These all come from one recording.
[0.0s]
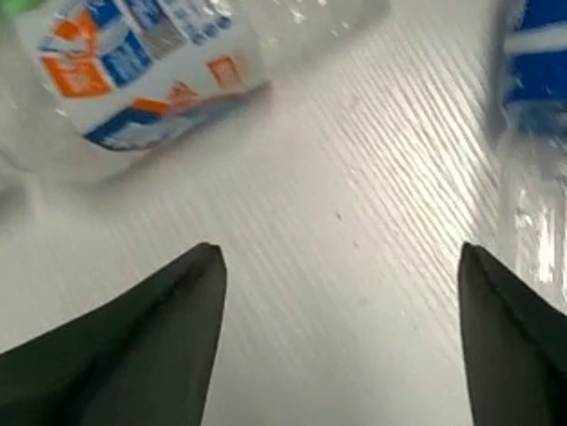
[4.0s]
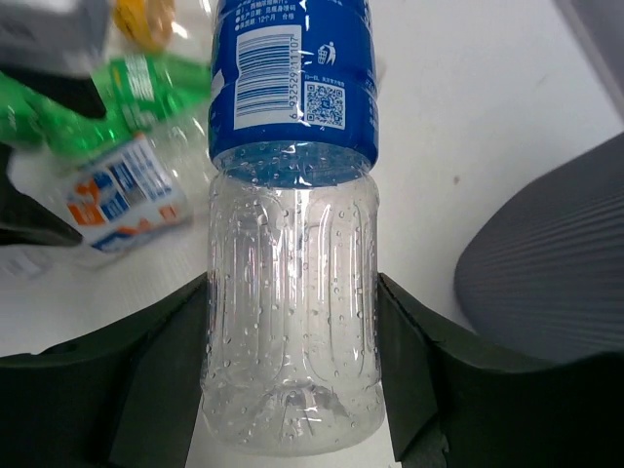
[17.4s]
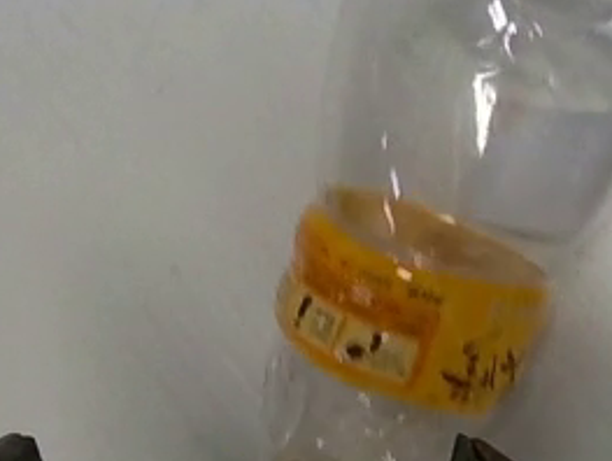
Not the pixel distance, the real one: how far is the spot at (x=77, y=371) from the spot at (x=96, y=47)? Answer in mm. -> 92 millimetres.
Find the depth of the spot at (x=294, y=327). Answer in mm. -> 189 millimetres.
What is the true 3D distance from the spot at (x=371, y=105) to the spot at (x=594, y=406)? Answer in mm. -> 92 millimetres.
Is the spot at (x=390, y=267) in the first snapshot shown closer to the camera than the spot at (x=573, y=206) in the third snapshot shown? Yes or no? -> No.
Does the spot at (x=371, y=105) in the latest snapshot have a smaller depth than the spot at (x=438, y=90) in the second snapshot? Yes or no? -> Yes.
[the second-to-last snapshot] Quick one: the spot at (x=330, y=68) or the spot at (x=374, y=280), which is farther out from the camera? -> The spot at (x=374, y=280).
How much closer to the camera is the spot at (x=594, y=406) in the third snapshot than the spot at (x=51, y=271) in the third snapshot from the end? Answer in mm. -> 102 millimetres.
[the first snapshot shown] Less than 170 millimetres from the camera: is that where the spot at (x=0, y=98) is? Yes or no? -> No.
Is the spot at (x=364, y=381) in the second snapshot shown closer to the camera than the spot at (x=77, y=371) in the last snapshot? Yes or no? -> Yes.
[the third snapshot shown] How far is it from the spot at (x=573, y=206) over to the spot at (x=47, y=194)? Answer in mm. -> 146 millimetres.
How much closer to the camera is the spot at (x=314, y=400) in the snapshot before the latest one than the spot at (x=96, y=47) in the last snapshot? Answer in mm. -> 149 millimetres.
